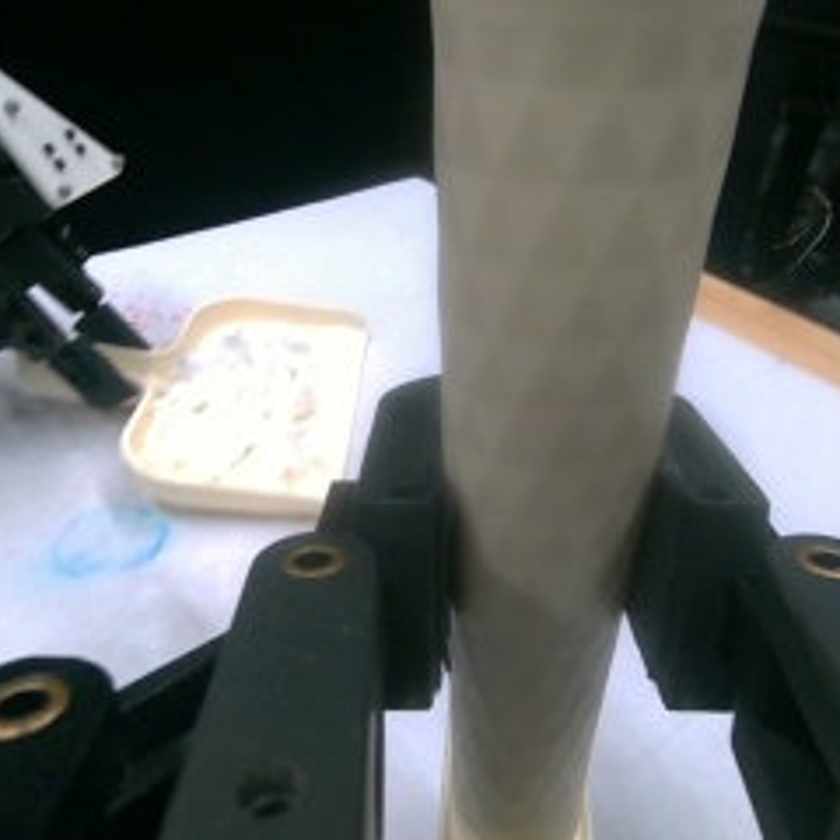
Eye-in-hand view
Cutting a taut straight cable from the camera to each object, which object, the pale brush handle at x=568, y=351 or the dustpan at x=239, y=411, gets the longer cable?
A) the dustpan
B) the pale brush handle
A)
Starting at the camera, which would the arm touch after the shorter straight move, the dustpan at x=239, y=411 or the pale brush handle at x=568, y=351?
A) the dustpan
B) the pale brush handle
B)
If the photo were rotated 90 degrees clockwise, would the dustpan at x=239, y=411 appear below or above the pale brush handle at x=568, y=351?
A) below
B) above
B)
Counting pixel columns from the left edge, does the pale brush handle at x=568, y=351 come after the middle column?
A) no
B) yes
B)
